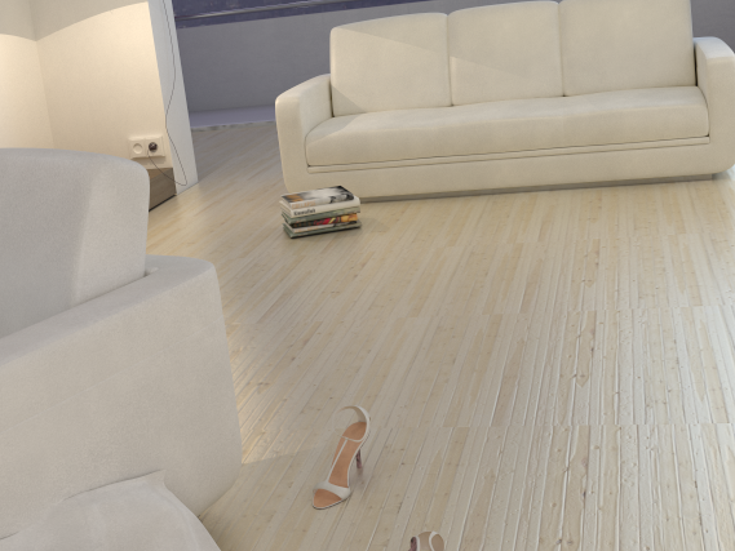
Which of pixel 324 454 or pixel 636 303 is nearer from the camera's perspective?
pixel 324 454

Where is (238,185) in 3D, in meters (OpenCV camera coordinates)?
(-0.74, -0.52, 6.54)

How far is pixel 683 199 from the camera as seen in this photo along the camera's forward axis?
499 cm

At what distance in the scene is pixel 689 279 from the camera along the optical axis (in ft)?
12.7

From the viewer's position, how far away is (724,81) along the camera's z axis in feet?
16.9

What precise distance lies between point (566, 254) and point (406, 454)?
1769 millimetres

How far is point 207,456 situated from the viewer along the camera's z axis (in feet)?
7.86

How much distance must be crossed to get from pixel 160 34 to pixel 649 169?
2786mm

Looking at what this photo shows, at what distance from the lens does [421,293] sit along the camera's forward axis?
4.06 m

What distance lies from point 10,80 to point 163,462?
14.2ft

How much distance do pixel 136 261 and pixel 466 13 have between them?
395 cm

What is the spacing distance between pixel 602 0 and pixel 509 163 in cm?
106

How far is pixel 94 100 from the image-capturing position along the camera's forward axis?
6.39m

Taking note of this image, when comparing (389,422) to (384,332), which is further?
(384,332)

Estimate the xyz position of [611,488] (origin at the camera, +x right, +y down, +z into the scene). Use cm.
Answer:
(52, 46, 251)

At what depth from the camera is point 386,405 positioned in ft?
10.1

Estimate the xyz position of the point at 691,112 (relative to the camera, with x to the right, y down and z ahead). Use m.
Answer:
(1.46, -0.74, 5.21)

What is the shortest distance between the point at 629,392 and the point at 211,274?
3.97 feet

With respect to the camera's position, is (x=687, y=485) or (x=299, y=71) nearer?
(x=687, y=485)

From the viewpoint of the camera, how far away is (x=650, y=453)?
2.65 meters

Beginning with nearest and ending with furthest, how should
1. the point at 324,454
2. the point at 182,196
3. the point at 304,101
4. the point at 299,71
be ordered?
the point at 324,454 < the point at 304,101 < the point at 182,196 < the point at 299,71

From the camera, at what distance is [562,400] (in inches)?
118

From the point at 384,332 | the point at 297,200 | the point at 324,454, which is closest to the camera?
the point at 324,454
